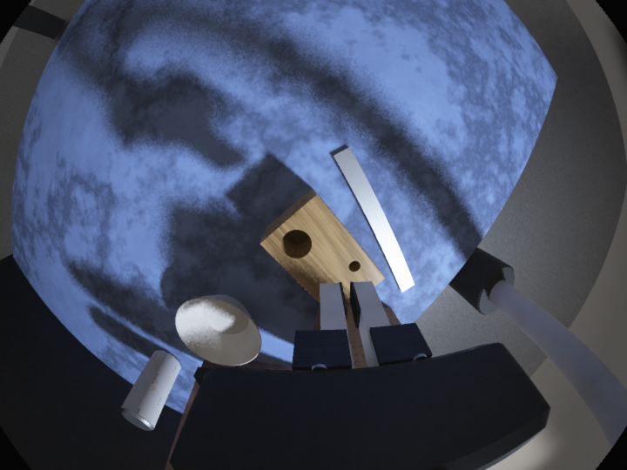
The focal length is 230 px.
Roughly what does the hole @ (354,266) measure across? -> around 10 millimetres
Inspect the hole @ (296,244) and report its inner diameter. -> around 25 millimetres
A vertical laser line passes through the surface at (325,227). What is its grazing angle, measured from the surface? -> around 90°
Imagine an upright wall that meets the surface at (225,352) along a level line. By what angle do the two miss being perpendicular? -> around 62°
